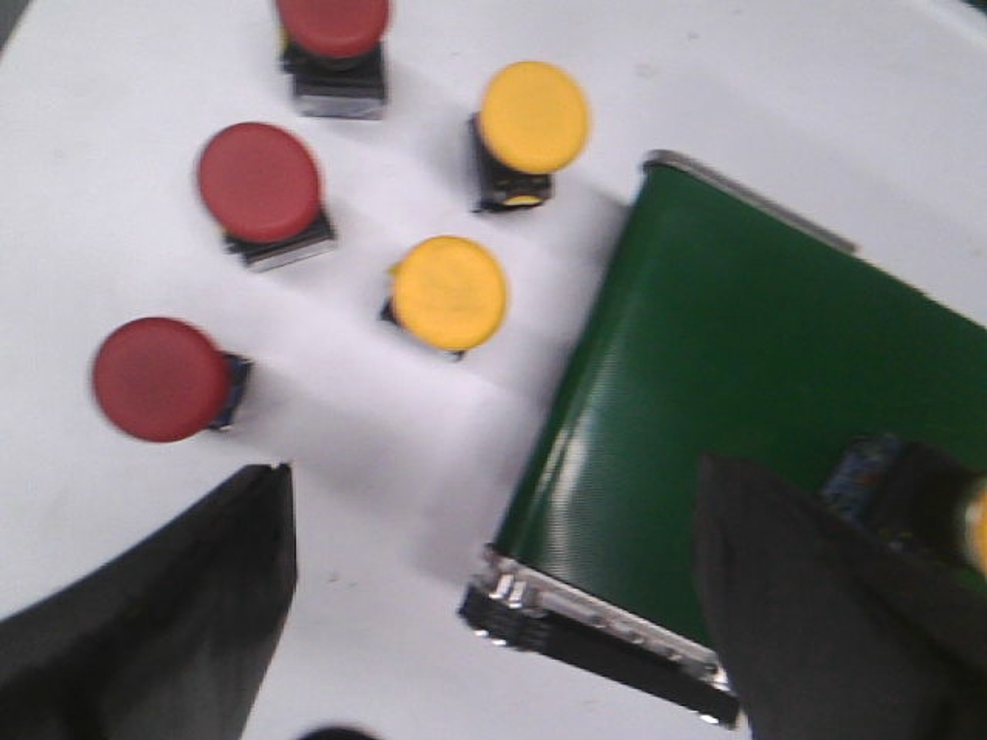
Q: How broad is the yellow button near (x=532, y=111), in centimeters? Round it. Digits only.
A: 4
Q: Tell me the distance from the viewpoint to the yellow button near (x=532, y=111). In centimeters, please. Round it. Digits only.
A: 25
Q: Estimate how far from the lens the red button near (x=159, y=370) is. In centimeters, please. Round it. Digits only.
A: 23
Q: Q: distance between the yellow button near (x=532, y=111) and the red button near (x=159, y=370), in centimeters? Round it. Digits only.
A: 14
